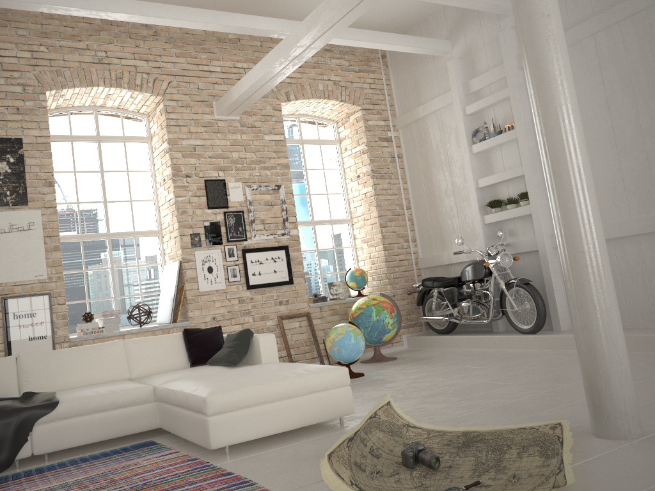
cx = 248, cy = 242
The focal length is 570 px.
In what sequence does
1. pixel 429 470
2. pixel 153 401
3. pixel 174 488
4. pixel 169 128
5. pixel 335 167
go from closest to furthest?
1. pixel 429 470
2. pixel 174 488
3. pixel 153 401
4. pixel 169 128
5. pixel 335 167

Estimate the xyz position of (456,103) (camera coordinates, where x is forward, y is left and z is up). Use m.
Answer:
(7.83, -2.85, 1.91)

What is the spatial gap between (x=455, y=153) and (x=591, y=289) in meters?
5.34

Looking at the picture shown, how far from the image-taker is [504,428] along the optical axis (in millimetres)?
3491

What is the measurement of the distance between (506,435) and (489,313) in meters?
4.13

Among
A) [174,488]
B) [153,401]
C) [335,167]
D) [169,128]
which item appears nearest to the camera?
[174,488]

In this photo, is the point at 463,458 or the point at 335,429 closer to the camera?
the point at 463,458

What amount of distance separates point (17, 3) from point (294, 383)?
4.42 meters

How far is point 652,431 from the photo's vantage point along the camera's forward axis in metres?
3.08

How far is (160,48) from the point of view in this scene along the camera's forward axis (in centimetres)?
743

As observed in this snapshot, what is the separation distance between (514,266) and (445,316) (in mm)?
1120

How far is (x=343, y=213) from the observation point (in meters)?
9.18

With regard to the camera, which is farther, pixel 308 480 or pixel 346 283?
pixel 346 283

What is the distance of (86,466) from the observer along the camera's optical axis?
3926 millimetres

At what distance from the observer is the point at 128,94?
7285 millimetres

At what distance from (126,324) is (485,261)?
4670 millimetres

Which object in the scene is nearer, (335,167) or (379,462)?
(379,462)

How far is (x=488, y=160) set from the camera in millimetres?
7619

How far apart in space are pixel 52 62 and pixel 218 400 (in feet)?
16.1

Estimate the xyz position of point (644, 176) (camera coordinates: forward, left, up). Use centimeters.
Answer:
(591, -410, 69)

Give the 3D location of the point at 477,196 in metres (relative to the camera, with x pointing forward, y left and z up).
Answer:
(7.64, -3.06, 0.62)

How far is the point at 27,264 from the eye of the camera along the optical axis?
6271mm

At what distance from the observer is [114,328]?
688 centimetres
